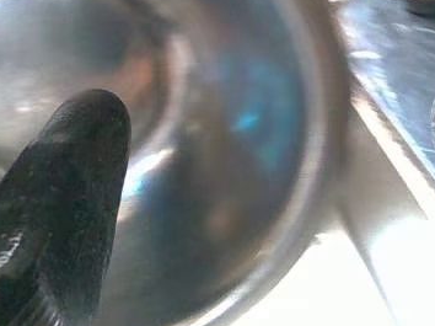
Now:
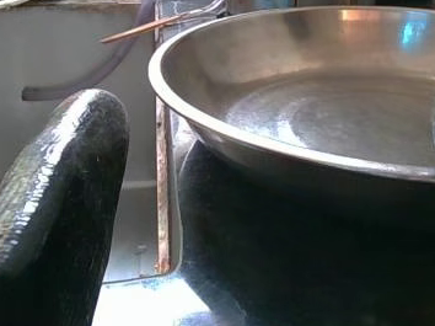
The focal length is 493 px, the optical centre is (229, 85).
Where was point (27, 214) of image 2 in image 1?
on the gripper
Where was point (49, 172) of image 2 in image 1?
on the gripper
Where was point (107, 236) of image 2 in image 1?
on the gripper
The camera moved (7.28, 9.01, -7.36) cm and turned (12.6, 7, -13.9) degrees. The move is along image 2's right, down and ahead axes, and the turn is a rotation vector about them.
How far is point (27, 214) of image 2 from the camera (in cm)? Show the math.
Same point in image 1: it moves with the camera, so can't triangulate
Estimated depth ≈ 6.2 cm
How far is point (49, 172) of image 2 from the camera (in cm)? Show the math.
Same point in image 1: it moves with the camera, so can't triangulate
Estimated depth ≈ 6.9 cm
